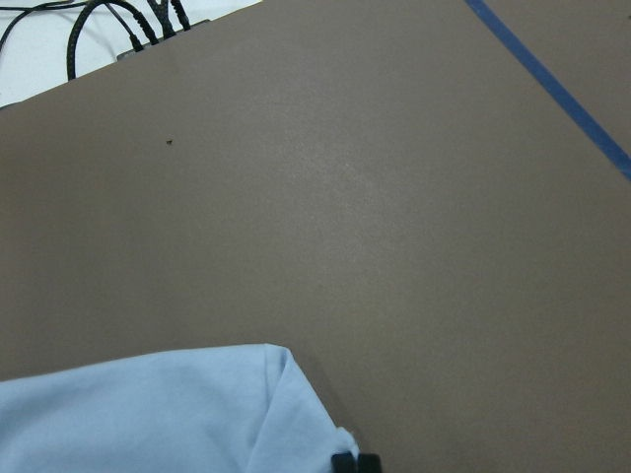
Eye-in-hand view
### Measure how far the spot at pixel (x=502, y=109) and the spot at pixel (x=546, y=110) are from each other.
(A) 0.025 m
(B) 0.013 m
A

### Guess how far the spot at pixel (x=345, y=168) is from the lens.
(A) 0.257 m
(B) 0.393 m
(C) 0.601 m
A

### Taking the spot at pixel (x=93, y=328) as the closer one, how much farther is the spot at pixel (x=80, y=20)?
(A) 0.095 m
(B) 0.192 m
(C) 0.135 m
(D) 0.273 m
A

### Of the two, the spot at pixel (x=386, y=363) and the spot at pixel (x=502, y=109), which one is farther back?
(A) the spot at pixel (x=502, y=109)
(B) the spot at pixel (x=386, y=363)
A

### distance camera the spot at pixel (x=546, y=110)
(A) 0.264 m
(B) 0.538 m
A

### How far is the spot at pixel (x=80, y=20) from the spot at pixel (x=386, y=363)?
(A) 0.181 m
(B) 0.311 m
B

